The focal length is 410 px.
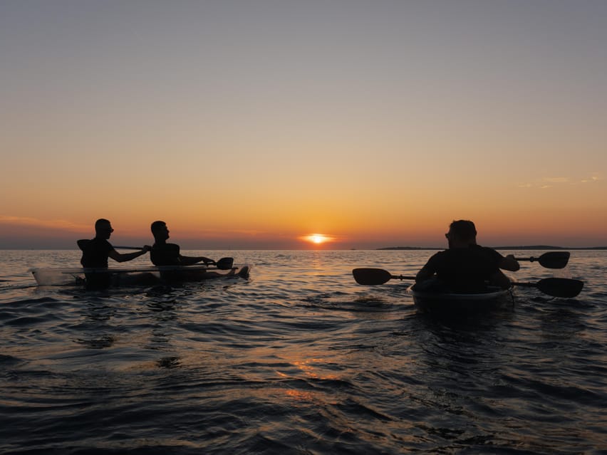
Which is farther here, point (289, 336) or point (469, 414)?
point (289, 336)

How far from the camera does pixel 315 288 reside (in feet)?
52.8

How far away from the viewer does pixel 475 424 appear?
3.47 meters

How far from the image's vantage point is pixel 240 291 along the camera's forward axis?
1422 cm

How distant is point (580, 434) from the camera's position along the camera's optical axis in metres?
3.31

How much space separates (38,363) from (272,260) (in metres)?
48.0

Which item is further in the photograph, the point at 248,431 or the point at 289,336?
the point at 289,336

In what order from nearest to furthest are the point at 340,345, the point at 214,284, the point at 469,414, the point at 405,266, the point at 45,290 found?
the point at 469,414
the point at 340,345
the point at 45,290
the point at 214,284
the point at 405,266

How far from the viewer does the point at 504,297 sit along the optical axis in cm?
949

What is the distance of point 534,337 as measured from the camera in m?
6.93

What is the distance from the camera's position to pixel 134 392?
13.5 feet

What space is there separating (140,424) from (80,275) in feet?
38.6

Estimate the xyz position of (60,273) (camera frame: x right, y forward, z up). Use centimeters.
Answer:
(-785, 1335, -149)

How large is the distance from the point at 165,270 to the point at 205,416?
11.4m

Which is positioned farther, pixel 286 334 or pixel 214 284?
pixel 214 284

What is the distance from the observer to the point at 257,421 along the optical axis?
3.46 metres

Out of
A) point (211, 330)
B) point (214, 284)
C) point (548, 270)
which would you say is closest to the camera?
point (211, 330)

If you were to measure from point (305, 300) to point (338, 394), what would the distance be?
8.43 metres

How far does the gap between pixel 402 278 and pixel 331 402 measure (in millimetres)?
8172

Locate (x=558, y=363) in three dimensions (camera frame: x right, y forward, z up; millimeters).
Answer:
(3298, 5369, -1768)

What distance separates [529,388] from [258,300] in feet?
28.5

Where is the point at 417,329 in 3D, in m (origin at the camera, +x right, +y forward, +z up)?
(2.10, 7.61, -1.88)

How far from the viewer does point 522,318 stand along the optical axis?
29.0 ft
